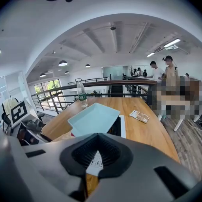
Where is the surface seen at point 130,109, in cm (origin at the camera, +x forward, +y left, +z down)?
(55.2, -28.5, 8.6)

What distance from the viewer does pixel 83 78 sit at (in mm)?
6256

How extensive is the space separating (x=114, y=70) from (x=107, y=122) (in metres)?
6.491

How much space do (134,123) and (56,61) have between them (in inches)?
265.12

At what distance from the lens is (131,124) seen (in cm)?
38.6

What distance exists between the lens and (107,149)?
74 millimetres

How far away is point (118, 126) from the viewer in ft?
0.959

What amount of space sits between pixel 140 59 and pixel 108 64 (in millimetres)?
3227

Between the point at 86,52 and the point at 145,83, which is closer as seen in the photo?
the point at 145,83

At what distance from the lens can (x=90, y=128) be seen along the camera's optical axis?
23.7 cm

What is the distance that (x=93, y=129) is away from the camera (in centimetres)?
23.3

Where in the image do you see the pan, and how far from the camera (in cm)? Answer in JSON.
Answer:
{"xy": [93, 118], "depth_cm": 28.7}

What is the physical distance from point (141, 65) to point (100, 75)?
14.009ft

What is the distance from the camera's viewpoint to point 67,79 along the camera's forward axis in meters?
6.240

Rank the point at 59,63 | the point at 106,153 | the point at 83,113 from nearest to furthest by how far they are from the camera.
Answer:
the point at 106,153 < the point at 83,113 < the point at 59,63

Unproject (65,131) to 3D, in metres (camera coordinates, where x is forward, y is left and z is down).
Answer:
(0.369, 0.259, 0.224)

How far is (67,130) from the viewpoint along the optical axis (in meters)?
0.383

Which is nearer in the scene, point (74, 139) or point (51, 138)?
point (74, 139)
